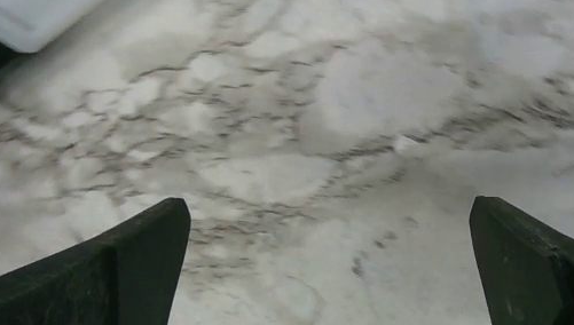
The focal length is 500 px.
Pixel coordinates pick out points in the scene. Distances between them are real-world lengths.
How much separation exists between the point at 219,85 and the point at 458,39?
0.391 feet

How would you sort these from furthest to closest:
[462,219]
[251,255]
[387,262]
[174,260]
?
1. [251,255]
2. [387,262]
3. [462,219]
4. [174,260]

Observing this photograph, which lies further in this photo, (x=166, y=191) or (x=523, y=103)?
(x=166, y=191)

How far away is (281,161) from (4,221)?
21.3 cm

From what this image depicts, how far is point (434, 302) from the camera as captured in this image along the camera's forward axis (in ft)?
0.743

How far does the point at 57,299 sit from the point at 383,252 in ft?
0.553

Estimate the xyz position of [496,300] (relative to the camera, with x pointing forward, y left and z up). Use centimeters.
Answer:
(12.4, -5.4, -3.6)

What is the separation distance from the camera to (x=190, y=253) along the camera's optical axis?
0.286 meters

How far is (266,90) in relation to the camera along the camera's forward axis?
24.2 cm

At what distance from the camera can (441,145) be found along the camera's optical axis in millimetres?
209

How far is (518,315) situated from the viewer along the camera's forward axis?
107 mm

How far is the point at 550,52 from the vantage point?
0.593 ft

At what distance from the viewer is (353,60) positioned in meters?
0.218

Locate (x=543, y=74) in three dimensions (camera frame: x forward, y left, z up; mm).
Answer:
(184, -102, 35)

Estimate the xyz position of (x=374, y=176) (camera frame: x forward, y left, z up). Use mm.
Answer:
(226, -41, -7)

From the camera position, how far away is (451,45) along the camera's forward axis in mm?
198

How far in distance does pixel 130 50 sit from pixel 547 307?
243 mm

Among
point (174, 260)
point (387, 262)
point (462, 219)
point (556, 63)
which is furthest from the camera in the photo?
point (387, 262)

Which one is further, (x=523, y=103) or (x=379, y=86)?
(x=379, y=86)

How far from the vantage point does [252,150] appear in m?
0.253

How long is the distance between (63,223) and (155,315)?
0.735ft

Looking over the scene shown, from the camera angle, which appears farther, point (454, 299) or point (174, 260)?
point (454, 299)

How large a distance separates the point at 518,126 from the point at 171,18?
176 mm
